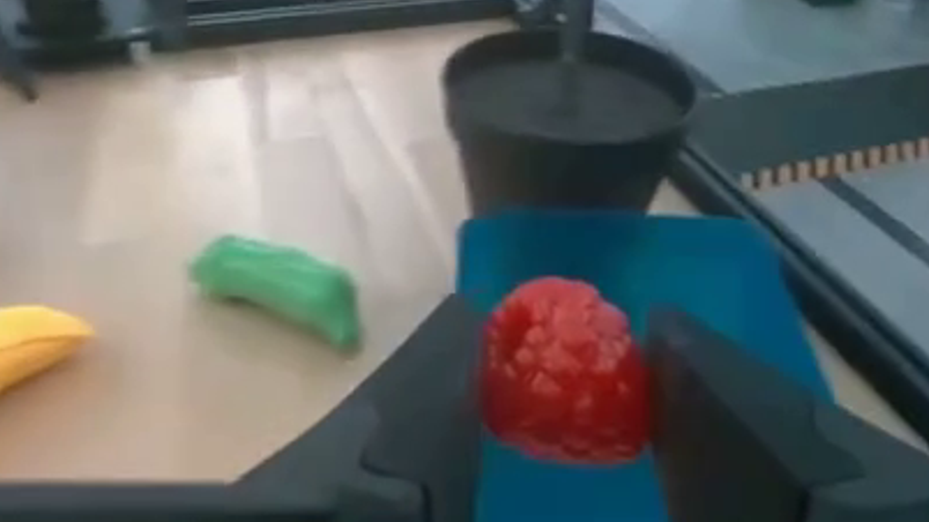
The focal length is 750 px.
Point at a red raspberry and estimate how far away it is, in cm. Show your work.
Position in the image: (567, 368)
Edge pixels: (566, 280), (566, 460)
Size in pixels = 460 − 280 = 180 px
Real size ≈ 2.4 cm
Depth = focal length × real size / size in pixels = 750 × 2.4 / 180 = 10.0 cm
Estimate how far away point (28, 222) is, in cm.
41.6
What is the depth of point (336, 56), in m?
0.60
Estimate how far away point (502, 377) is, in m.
0.10
